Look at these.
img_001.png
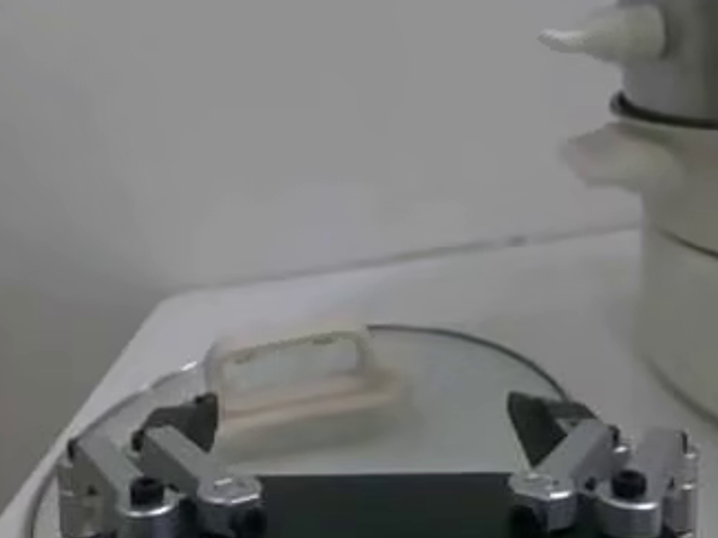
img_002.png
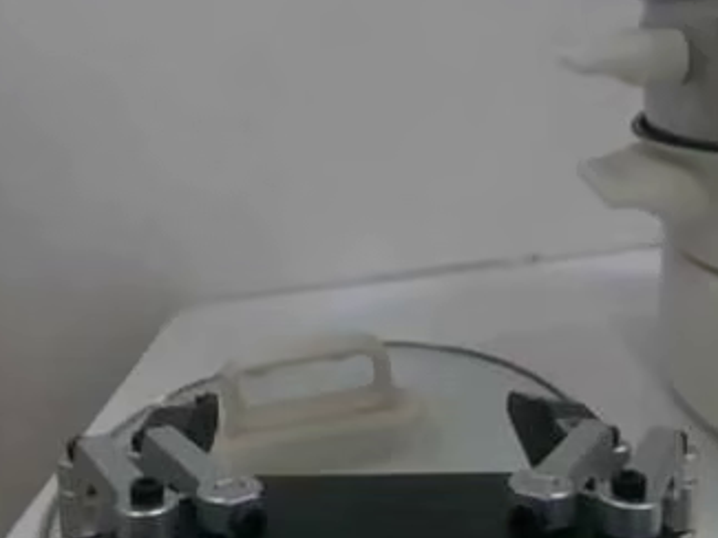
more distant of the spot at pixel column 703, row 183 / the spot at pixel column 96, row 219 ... the spot at pixel column 96, row 219
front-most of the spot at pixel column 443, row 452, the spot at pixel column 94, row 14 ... the spot at pixel column 443, row 452
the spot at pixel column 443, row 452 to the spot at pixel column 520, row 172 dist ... 13 inches
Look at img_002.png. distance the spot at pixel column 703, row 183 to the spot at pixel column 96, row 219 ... 20 inches
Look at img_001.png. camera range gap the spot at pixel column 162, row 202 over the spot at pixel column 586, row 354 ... 8 inches
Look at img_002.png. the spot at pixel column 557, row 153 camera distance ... 25 inches
